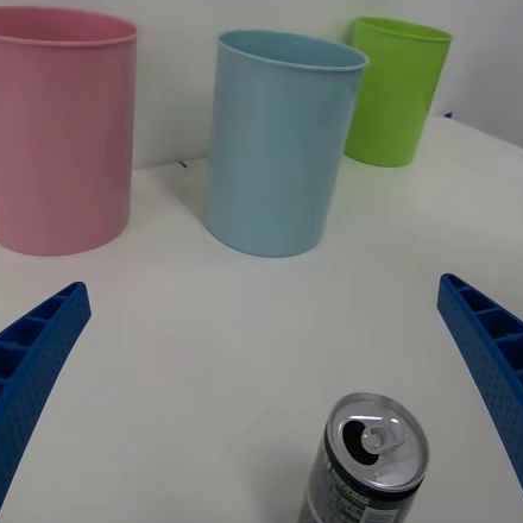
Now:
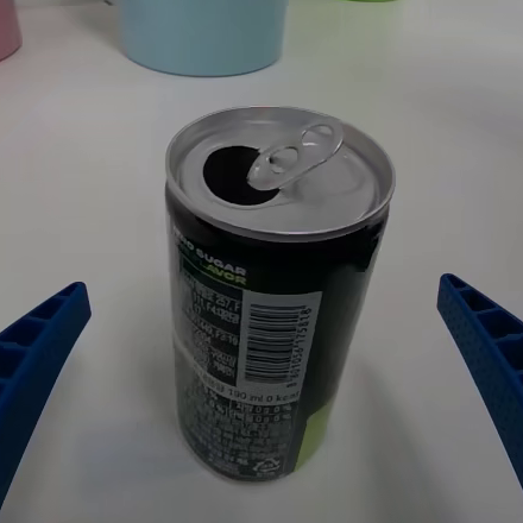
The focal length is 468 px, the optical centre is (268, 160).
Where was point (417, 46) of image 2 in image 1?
[427, 222]
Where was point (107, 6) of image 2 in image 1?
[184, 169]
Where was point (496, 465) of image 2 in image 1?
out of view
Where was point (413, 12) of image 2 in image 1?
[423, 179]
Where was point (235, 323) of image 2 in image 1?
[358, 519]
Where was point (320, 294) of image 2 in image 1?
[397, 510]
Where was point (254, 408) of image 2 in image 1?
out of view
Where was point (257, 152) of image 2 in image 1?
[364, 425]
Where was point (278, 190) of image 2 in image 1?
[378, 456]
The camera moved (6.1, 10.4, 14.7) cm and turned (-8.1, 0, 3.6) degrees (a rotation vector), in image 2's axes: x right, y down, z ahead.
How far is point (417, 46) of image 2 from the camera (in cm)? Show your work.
Same point in image 1: (427, 222)
Lens distortion: small
With the camera's turn undone = (427, 222) rotated by (8.1, 0, -3.6) degrees = (427, 146)
Shift in y = 146 − 46 = 100 px
Pixels from centre = 146 − 160 = -14 px
Depth = (focal length × move down − pixels from centre × move ahead) / shift = (468 × 10.4 − (-14) × 14.7) / 100 = (4867.2 − (-205.8)) / 100 = 5073 / 100 = 50.7 cm
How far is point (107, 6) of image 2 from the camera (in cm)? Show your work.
Same point in image 1: (184, 169)
Lens distortion: small
With the camera's turn undone = (184, 169) rotated by (8.1, 0, -3.6) degrees = (182, 108)
Shift in y = 108 − 6 = 102 px
Pixels from centre = 108 − 160 = -52 px
Depth = (focal length × move down − pixels from centre × move ahead) / shift = (468 × 10.4 − (-52) × 14.7) / 102 = (4867.2 − (-764.4)) / 102 = 5631.6 / 102 = 55.2 cm
